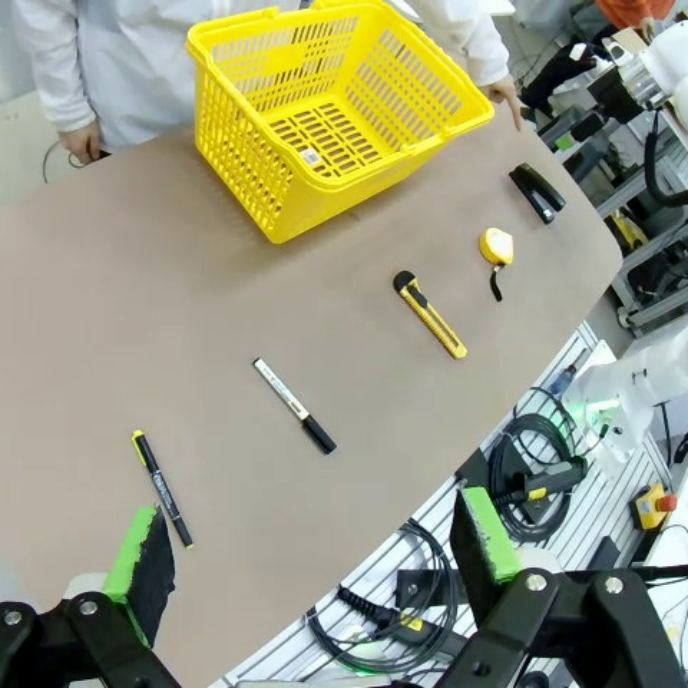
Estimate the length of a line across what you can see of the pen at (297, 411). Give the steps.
True span ~ 13.5 cm
Edge pixels: (255, 362), (332, 451)
Span in pixels = sqrt((332 - 255)**2 + (451 - 362)**2) = 118 px
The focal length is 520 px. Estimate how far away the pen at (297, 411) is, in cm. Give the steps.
Distance = focal length * true span / span in pixels = 520 * 13.5 / 118 = 59.5 cm
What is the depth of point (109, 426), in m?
0.530
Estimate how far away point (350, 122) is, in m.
0.769
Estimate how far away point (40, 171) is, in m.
1.543
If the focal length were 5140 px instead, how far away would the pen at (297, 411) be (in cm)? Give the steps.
Distance = focal length * true span / span in pixels = 5140 * 13.5 / 118 = 588.1 cm
